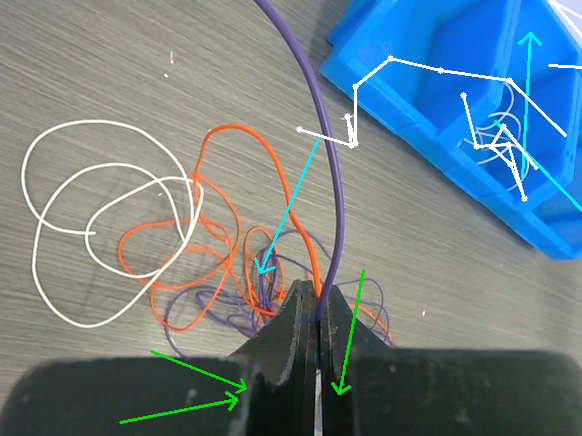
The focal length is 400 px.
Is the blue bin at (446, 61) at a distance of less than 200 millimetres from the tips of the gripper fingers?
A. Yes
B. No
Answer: B.
